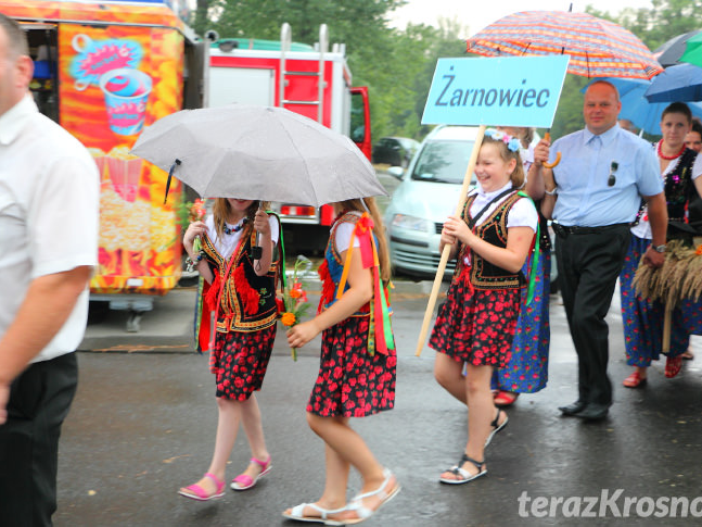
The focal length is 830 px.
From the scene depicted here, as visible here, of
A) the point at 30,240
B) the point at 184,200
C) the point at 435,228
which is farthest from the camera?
the point at 435,228

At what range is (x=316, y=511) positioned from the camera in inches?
147

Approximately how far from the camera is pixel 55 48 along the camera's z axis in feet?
24.1

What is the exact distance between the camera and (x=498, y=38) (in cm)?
501

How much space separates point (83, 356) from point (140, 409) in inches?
54.7

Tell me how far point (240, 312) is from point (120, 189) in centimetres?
363

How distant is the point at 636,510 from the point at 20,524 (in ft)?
9.60

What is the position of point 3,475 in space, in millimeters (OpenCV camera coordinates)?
(-938, 571, 2260)

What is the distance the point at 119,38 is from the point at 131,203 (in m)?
1.36

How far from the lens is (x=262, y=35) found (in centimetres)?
1964

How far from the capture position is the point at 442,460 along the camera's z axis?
4.60 meters

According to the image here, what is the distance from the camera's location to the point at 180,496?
159 inches

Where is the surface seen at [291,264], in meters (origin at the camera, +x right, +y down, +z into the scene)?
(-0.82, 0.01, 11.43)

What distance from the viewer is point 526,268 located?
5038 mm

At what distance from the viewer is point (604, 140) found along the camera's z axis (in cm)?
519

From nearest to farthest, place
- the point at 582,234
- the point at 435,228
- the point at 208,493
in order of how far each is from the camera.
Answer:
1. the point at 208,493
2. the point at 582,234
3. the point at 435,228

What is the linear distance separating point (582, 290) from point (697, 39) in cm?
165

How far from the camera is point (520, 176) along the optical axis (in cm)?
434

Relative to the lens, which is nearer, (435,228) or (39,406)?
(39,406)

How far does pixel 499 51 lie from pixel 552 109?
57.0 inches

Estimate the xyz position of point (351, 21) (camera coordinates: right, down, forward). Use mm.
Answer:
(0, -6026, 20766)

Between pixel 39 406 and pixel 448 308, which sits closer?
pixel 39 406

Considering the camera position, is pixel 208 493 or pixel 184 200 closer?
pixel 208 493
